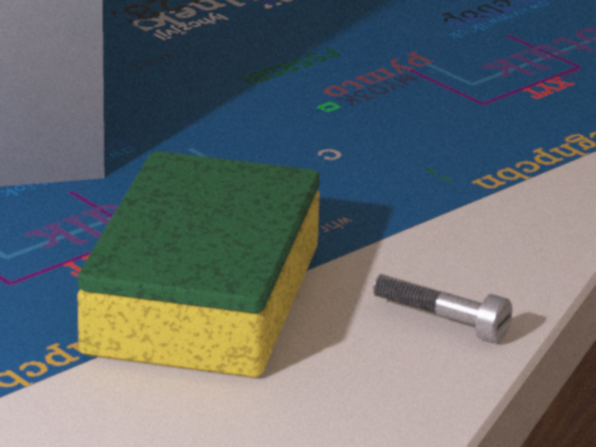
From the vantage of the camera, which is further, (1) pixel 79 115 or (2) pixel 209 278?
(1) pixel 79 115

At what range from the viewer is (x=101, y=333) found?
2.516 ft

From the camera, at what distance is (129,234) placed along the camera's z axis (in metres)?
0.784

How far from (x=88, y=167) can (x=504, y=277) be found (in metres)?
0.161

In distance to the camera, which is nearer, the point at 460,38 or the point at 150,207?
the point at 150,207

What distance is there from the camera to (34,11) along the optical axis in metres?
0.848

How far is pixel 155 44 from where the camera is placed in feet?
3.257

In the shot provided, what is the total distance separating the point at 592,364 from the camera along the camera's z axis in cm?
222.2

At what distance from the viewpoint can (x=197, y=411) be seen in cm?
74.8

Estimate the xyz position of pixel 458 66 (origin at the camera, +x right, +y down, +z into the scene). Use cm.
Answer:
(6.5, -6.4, 98.2)

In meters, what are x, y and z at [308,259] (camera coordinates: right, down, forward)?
(0.004, 0.012, 0.825)

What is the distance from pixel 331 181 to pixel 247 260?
124 millimetres

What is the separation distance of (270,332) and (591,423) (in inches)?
55.05

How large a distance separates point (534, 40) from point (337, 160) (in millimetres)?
144

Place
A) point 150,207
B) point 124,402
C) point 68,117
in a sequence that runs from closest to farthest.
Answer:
point 124,402 → point 150,207 → point 68,117

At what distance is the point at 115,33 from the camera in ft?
3.283

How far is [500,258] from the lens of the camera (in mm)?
840
